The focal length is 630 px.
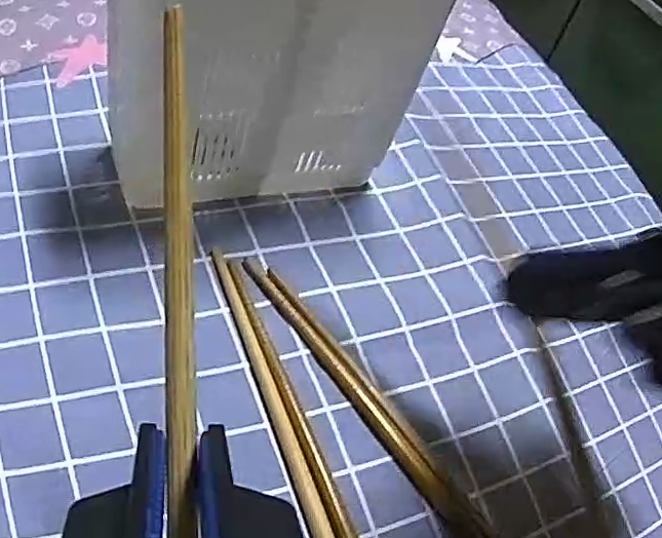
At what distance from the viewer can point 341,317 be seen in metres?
0.287

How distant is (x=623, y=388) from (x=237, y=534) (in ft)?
0.953

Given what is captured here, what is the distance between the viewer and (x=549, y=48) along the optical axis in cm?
86.2

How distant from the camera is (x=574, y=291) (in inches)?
7.32

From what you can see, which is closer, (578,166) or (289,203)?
(289,203)

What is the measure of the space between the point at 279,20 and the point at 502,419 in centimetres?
19.7

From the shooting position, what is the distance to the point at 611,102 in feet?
2.685

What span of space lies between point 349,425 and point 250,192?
0.123 meters

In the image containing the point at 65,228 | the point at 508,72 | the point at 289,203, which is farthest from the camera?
the point at 508,72

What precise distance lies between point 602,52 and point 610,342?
61.6cm

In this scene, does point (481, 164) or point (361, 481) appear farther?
point (481, 164)

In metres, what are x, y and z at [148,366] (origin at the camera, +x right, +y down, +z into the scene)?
(-0.073, 0.039, 0.246)

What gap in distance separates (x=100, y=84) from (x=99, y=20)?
0.235 ft

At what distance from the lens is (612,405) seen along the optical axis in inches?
12.15

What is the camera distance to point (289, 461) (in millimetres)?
238

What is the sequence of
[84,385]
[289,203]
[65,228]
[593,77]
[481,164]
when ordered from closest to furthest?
1. [84,385]
2. [65,228]
3. [289,203]
4. [481,164]
5. [593,77]

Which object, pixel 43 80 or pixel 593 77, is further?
pixel 593 77

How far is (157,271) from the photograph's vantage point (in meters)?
0.273

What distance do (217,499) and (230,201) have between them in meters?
0.227

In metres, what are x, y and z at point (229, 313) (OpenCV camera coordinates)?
(-0.044, 0.019, 0.272)

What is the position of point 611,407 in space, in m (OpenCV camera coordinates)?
(0.152, 0.069, 0.308)

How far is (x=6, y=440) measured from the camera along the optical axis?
209mm

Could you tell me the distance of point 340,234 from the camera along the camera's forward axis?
12.45 inches
